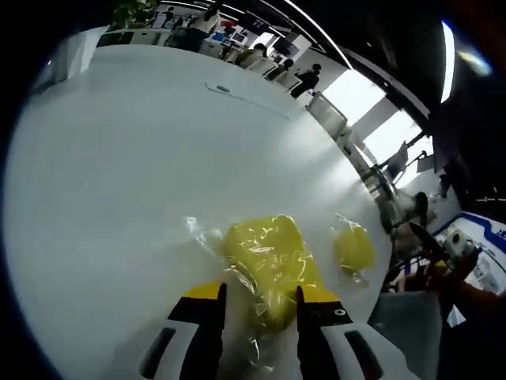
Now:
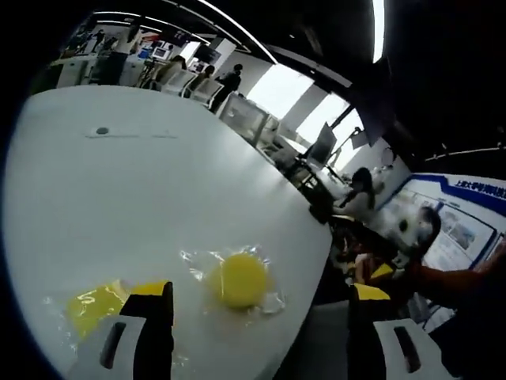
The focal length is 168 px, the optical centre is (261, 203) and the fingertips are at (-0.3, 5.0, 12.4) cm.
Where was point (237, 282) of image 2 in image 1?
[361, 247]
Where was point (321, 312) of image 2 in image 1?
[387, 297]
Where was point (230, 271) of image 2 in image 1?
[357, 236]
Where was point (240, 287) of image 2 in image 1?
[362, 251]
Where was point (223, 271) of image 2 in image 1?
[353, 235]
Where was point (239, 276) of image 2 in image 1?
[362, 244]
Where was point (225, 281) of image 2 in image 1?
[355, 242]
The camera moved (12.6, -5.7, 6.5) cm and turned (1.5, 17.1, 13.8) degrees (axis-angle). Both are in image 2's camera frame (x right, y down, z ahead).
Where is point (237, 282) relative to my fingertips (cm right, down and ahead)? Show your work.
Same point in image 1: (361, 247)
Lens distortion: too large to triangulate
Estimated depth ~ 19.5 cm
Right of the camera ~ -3.0 cm
Down from the camera ~ 9.9 cm
From the fingertips = (right, down, depth) - fingertips = (-3.0, 9.9, 19.5) - (-0.3, 5.0, 12.4) = (-2.7, 4.9, 7.1) cm
Between the fingers? no
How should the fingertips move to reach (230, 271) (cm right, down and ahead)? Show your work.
Same point in image 1: (357, 236)
Lens distortion: too large to triangulate
Estimated depth ~ 19.8 cm
Right of the camera ~ -3.9 cm
Down from the camera ~ 8.6 cm
From the fingertips = (right, down, depth) - fingertips = (-3.9, 8.6, 19.8) - (-0.3, 5.0, 12.4) = (-3.6, 3.6, 7.4) cm
Between the fingers? no
